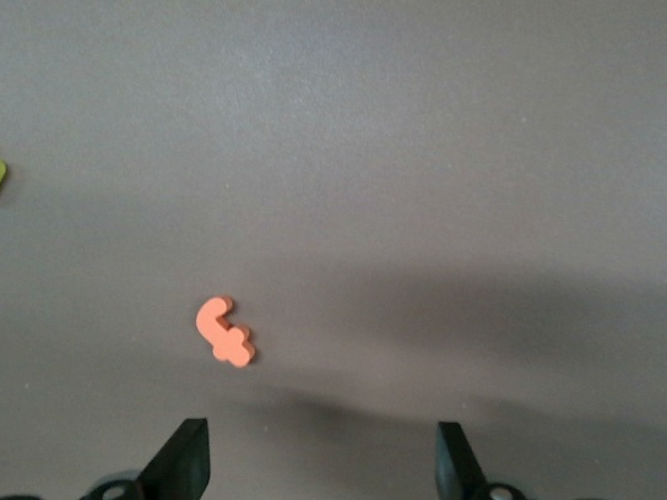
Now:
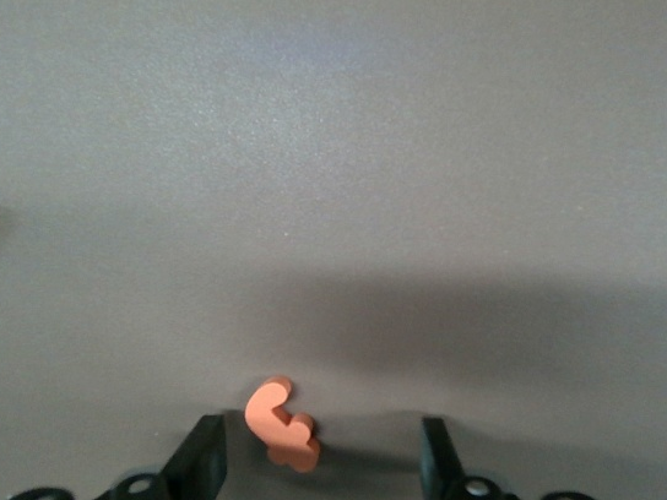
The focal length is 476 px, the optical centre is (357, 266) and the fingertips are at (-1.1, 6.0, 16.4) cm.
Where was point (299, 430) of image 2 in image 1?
[236, 334]
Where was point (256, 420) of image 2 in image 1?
[204, 326]
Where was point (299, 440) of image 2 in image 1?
[236, 342]
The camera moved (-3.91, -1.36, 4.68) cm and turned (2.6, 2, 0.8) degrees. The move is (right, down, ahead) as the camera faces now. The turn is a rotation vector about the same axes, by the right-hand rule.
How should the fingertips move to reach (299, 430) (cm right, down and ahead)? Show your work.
Match in image 1: (236, 334)
Lens distortion: small
With the camera's turn undone = (236, 334) rotated by (-2.6, -2, -0.8) degrees = (218, 359)
Shift in x = 218 - 299 = -81 px
Pixels from centre = 218 - 357 = -139 px
Depth = (focal length × move right - pixels from centre × move ahead) / shift = (476 × (-3.91) - (-139) × 4.68) / (-81) = (-1861.16 - (-650.52)) / (-81) = -1210.64 / (-81) = 14.9 cm
Right of the camera = (x - centre x) × depth / focal length = (299 - 357) × 14.9 / 476 = -1.8 cm
Down from the camera = (y - centre y) × depth / focal length = (430 - 266) × 14.9 / 476 = 5.1 cm
Offset = (right, down, depth) - fingertips = (-1.8, 5.1, 14.9) - (-1.1, 6.0, 16.4) = (-0.7, -0.9, -1.5) cm
Between the fingers? yes
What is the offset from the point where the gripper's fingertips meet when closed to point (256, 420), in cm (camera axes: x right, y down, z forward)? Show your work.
Match in image 1: (204, 326)
Lens distortion: small
With the camera's turn undone = (204, 326) rotated by (-2.6, -2, -0.8) degrees = (185, 351)
Shift in x = 185 - 256 = -71 px
Pixels from centre = 185 - 357 = -172 px
Depth = (focal length × move right - pixels from centre × move ahead) / shift = (476 × (-3.91) - (-172) × 4.68) / (-71) = (-1861.16 - (-804.96)) / (-71) = -1056.2 / (-71) = 14.9 cm
Right of the camera = (x - centre x) × depth / focal length = (256 - 357) × 14.9 / 476 = -3.2 cm
Down from the camera = (y - centre y) × depth / focal length = (420 - 266) × 14.9 / 476 = 4.8 cm
Offset = (right, down, depth) - fingertips = (-3.2, 4.8, 14.9) - (-1.1, 6.0, 16.4) = (-2.1, -1.2, -1.5) cm
Between the fingers? maybe
